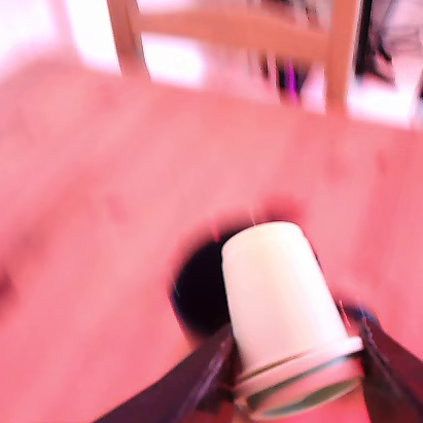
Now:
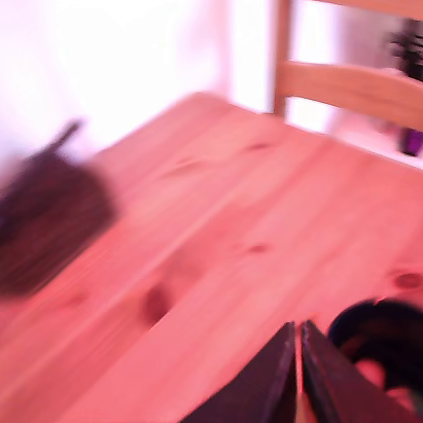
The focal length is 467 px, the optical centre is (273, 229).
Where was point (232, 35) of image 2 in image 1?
out of view
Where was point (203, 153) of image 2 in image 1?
[44, 123]
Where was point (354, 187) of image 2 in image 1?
[215, 133]
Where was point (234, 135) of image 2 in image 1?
[79, 99]
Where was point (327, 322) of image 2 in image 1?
hidden
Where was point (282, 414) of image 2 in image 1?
on the gripper
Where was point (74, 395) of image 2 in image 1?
out of view
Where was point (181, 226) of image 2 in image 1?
[24, 205]
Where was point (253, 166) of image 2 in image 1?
[104, 128]
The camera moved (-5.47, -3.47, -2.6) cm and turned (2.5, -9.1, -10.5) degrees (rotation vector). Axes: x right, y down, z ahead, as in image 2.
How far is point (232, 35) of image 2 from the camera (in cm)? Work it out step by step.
In image 1: out of view, so can't triangulate
Estimated depth ≈ 71.3 cm
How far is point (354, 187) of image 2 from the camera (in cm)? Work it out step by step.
In image 1: (215, 133)
Lens distortion: small
Without the rotation = (215, 133) rotated by (-2.5, 9.1, 10.5) degrees = (306, 152)
Shift in x = 306 − 354 = -48 px
Pixels from centre = 306 − 273 = 33 px
Depth = (focal length × move right − pixels from centre × move ahead) / shift = (467 × (-5.47) − 33 × (-2.6)) / (-48) = (-2554.49 − (-85.8)) / (-48) = -2468.69 / (-48) = 51.4 cm
